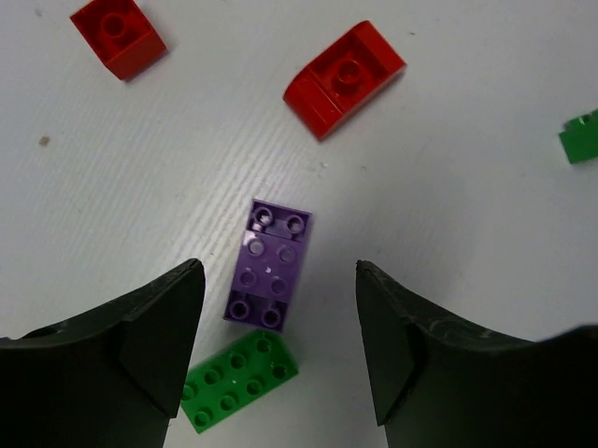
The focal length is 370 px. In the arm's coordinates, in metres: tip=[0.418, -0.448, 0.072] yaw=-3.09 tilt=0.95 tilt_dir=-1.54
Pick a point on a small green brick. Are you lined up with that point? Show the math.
Small green brick: at (256, 364)
Going straight down, the gripper lands at: (280, 265)
Offset right in the image ~ -0.014 m
Offset up in the image ~ -0.052 m
Image right, in the arm's axes = (cos(yaw), sin(yaw)) = (cos(-3.09), sin(-3.09)) = (-0.999, -0.052)
Image up, in the arm's axes = (-sin(yaw), cos(yaw)) = (0.052, -0.999)
Move = offset right * image right + offset up * image up = -0.014 * (-0.999, -0.052) + (-0.052) * (0.052, -0.999) = (0.011, 0.053) m
Target = tip + move = (0.418, -0.448) + (0.011, 0.053) = (0.429, -0.395) m
Length of the move = sqrt(0.011**2 + 0.053**2) = 0.054 m
Lined up (within 0.02 m)? 0.054 >= 0.02, so no
